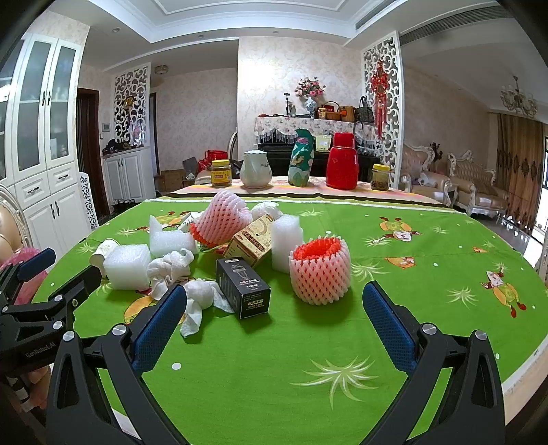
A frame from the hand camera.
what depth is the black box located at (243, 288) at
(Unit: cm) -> 23.3 cm
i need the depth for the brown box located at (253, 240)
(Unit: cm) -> 31.2 cm
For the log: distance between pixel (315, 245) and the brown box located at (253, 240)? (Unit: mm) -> 94 mm
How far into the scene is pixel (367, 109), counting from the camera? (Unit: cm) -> 230.8 cm
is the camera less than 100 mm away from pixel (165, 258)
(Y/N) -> N
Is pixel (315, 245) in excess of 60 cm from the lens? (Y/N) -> N
